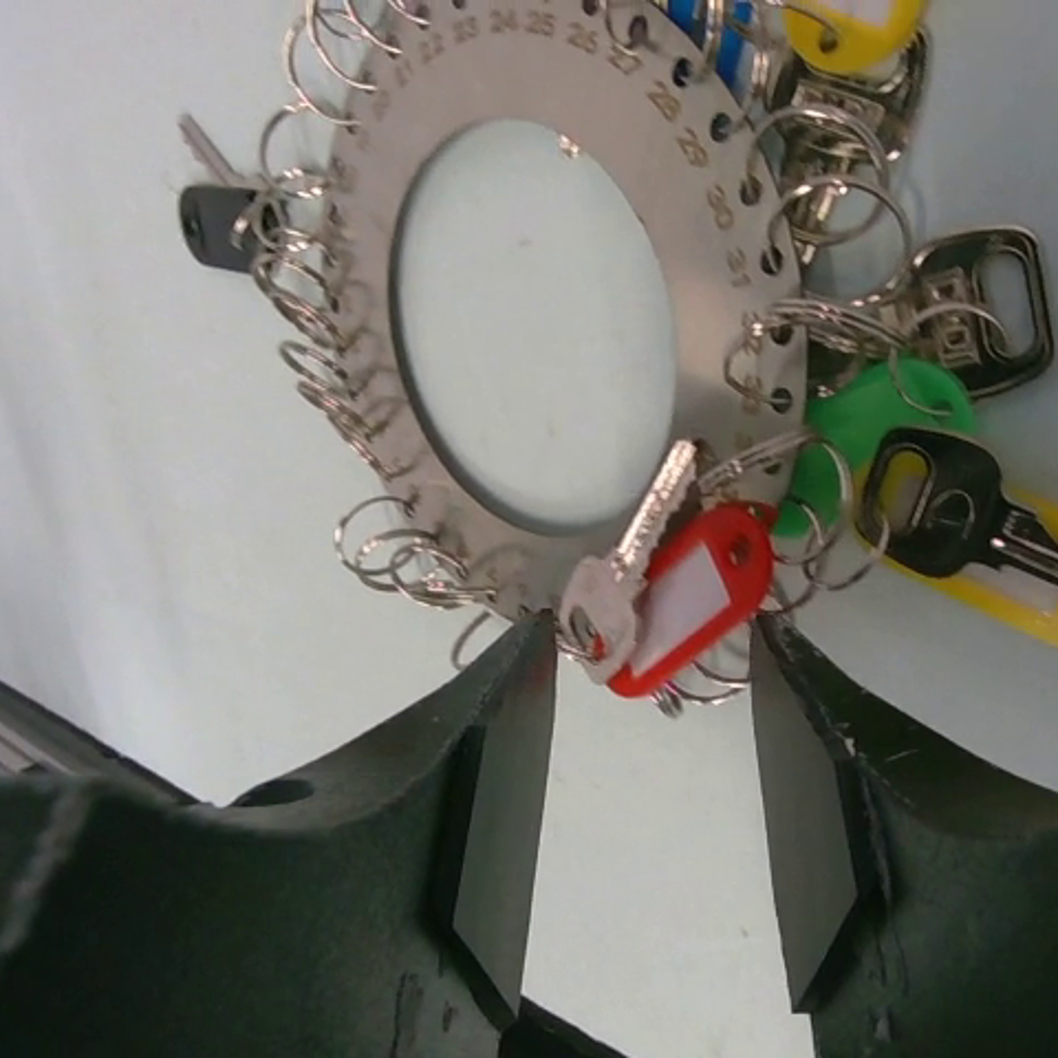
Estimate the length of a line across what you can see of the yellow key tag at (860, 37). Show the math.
True span ≈ 1.9 cm
Edges: (787, 37), (911, 37)
Span in pixels = 911 − 787 = 124 px
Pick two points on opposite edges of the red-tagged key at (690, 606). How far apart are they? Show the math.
True span ≈ 1.9 cm
Edges: (653, 562), (718, 640)
Span in pixels = √((718 − 653)² + (640 − 562)²) = 102 px
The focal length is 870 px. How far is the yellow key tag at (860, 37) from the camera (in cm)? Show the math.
Distance = focal length × true span ÷ span in pixels = 870 × 1.9 ÷ 124 = 13.3 cm
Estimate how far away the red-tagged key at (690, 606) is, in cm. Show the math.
Distance = focal length × true span ÷ span in pixels = 870 × 1.9 ÷ 102 = 16.2 cm
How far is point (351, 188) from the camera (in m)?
0.210
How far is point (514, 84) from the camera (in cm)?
16.9
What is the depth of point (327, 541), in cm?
26.5
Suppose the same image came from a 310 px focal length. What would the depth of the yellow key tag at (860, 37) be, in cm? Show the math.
Distance = focal length × true span ÷ span in pixels = 310 × 1.9 ÷ 124 = 4.8 cm
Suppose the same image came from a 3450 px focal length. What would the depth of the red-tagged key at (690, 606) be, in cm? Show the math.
Distance = focal length × true span ÷ span in pixels = 3450 × 1.9 ÷ 102 = 64.3 cm
